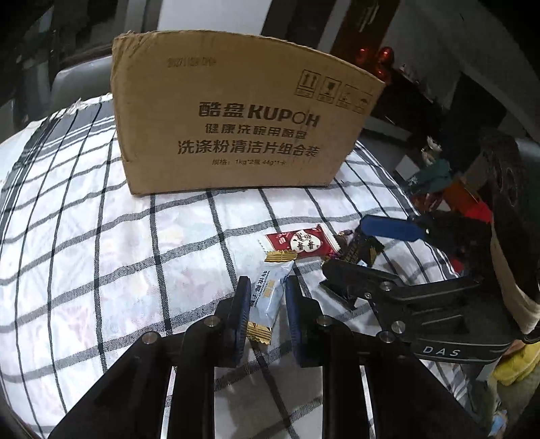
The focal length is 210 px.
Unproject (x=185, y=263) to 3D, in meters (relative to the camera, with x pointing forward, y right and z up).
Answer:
(0.156, -0.066, -0.027)

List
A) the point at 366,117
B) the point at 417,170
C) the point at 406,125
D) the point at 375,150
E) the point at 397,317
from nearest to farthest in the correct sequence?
the point at 397,317, the point at 366,117, the point at 417,170, the point at 375,150, the point at 406,125

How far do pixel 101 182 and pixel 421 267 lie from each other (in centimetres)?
41.7

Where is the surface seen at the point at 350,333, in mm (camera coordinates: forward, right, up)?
(70, 33, -41)

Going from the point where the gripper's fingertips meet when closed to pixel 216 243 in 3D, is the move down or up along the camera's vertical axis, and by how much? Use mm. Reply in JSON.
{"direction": "up", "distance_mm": 23}

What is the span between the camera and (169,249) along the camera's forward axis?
0.521ft

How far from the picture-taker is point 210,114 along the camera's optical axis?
134 millimetres

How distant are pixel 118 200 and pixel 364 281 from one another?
224 mm

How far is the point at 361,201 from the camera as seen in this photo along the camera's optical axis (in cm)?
26.7

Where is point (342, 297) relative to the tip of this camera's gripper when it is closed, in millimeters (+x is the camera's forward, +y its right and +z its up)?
(37, 65, -24)

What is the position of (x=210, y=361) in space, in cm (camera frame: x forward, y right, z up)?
(6.2, -2.0, -4.7)

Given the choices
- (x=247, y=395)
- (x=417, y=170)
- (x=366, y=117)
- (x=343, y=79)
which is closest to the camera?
(x=247, y=395)

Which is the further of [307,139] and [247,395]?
[307,139]

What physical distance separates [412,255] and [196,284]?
27.0 cm

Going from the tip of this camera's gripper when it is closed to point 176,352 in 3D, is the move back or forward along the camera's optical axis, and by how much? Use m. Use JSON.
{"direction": "back", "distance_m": 0.063}

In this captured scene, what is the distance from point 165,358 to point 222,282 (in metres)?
0.092

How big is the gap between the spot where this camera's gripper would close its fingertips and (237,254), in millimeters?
52

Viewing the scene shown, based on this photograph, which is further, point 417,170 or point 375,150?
point 375,150

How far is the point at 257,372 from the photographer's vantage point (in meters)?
0.122

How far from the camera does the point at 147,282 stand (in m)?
0.138

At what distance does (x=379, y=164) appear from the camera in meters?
0.354

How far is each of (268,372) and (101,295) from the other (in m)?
0.140

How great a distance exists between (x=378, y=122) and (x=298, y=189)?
9.243ft

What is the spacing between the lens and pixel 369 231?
170 millimetres

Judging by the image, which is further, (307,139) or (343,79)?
(307,139)

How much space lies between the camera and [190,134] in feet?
0.468

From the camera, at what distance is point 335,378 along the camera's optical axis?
0.165ft
